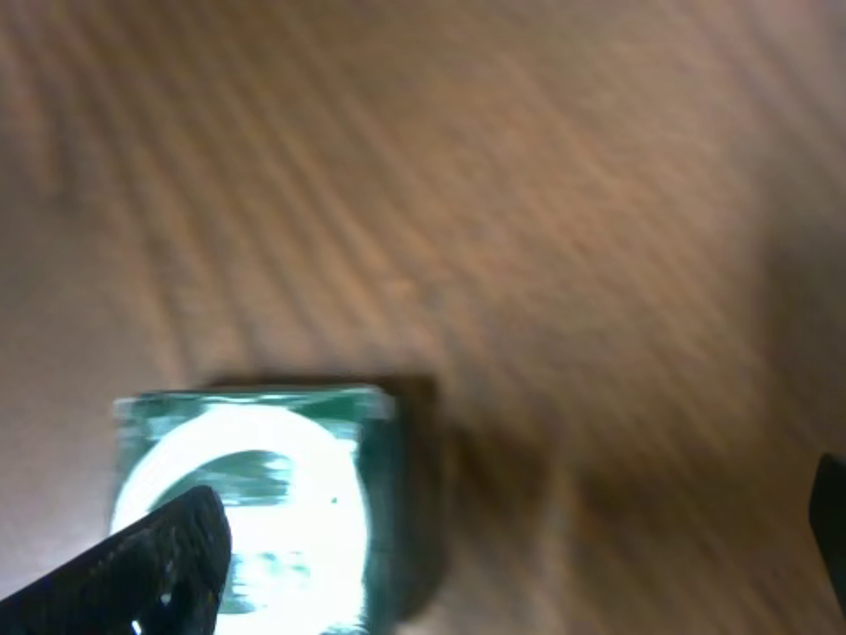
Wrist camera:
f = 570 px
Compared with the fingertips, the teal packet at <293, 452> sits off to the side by 0.05 m to the left.
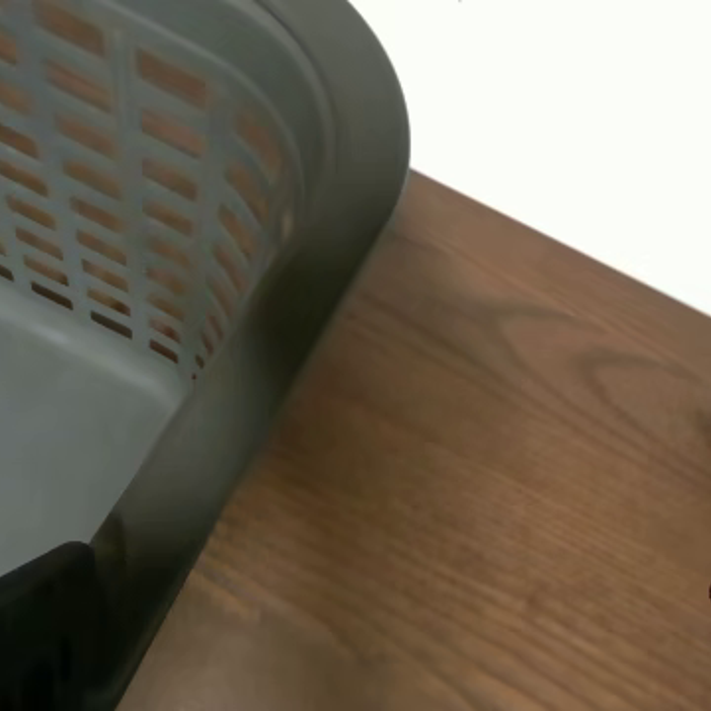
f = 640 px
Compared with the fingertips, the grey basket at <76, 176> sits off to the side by 0.13 m to the left.
